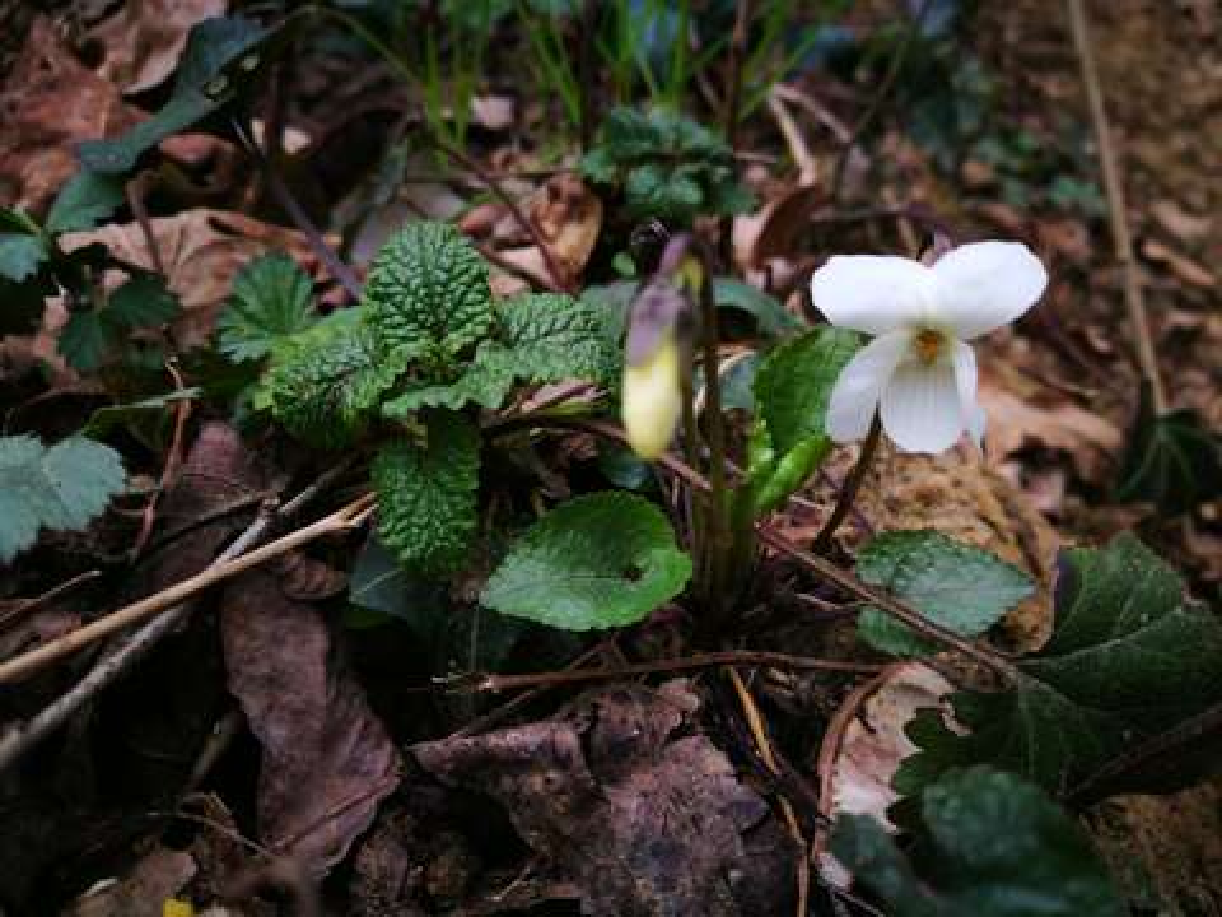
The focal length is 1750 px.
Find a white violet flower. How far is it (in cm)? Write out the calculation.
Position in the image: (920, 337)
Endpoints: (836, 439), (999, 243)
Apparent size = sqrt((999 - 836)^2 + (439 - 243)^2) = 255 px
Physical size ≈ 2.5 cm
Distance from the camera = focal length * physical size / apparent size = 1750 * 2.5 / 255 = 17.2 cm
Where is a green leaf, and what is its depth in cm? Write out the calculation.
Position in the image: (591, 566)
Endpoints: (484, 589), (678, 548)
Apparent size = sqrt((678 - 484)^2 + (589 - 548)^2) = 198 px
Physical size ≈ 2.0 cm
Distance from the camera = focal length * physical size / apparent size = 1750 * 2.0 / 198 = 17.7 cm
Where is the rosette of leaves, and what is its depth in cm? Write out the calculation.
Position in the image: (421, 375)
Endpoints: (294, 431), (589, 304)
Apparent size = sqrt((589 - 294)^2 + (431 - 304)^2) = 321 px
Physical size ≈ 3.4 cm
Distance from the camera = focal length * physical size / apparent size = 1750 * 3.4 / 321 = 18.5 cm
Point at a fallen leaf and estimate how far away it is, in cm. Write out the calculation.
Position in the image: (304, 724)
Endpoints: (255, 571), (344, 854)
Apparent size = sqrt((344 - 255)^2 + (854 - 571)^2) = 297 px
Physical size ≈ 3.1 cm
Distance from the camera = focal length * physical size / apparent size = 1750 * 3.1 / 297 = 18.3 cm
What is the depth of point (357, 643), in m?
0.192
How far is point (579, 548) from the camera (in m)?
0.183
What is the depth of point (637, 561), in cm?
18.2
